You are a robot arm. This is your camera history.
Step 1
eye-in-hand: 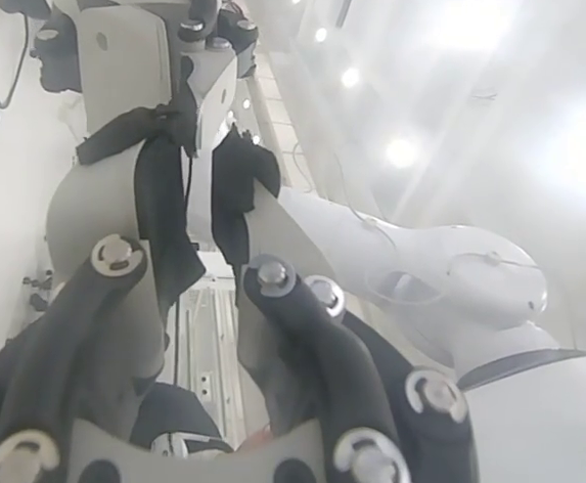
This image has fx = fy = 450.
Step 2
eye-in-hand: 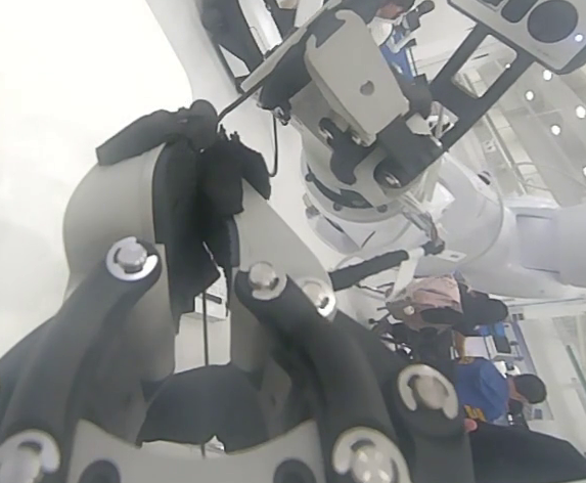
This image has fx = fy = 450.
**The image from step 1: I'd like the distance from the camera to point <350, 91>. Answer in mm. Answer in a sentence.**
From the lens, point <350, 91> is about 5583 mm away.

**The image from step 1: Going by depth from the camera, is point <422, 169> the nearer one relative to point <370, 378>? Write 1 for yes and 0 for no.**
0

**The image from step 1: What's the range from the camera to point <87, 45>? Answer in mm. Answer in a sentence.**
From the lens, point <87, 45> is about 133 mm away.

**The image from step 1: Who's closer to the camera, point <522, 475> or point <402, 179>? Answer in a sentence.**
Comparing how far point <522, 475> and point <402, 179> are from the camera, the nearer is point <522, 475>.

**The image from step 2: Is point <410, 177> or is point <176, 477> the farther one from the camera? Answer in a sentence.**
Between point <410, 177> and point <176, 477>, the greater distance from the camera belongs to point <410, 177>.

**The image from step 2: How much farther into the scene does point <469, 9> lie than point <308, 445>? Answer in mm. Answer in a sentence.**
How much farther point <469, 9> is than point <308, 445> from the camera: 148 mm.

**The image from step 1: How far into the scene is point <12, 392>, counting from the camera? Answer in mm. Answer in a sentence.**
From where the picture was taken, point <12, 392> is about 66 mm away.

